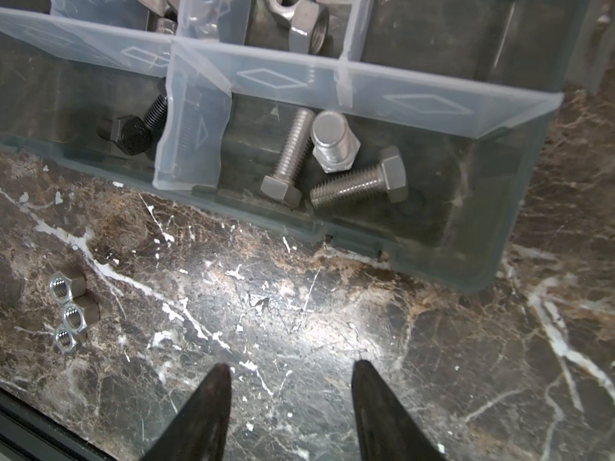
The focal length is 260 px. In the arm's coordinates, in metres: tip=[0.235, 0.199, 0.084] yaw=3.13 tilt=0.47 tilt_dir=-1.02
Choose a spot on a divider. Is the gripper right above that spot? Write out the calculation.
Divider: at (191, 135)
Going straight down, the gripper lands at: (320, 304)
Error right in the picture ≈ -0.061 m
Error up in the picture ≈ 0.092 m
Picture right, in the arm's axes = (cos(yaw), sin(yaw)) = (cos(3.13), sin(3.13)) = (-1.000, 0.012)
Picture up, in the arm's axes = (-sin(yaw), cos(yaw)) = (-0.012, -1.000)
Move = error right × picture right + error up × picture up = -0.061 × (-1.000, 0.012) + 0.092 × (-0.012, -1.000) = (0.060, -0.093) m
New position = tip + move = (0.235, 0.199) + (0.060, -0.093) = (0.295, 0.106) m
Length of the move = √(0.060² + (-0.093)²) = 0.111 m
Lined up (within 0.02 m)? 0.111 ≥ 0.02, so no
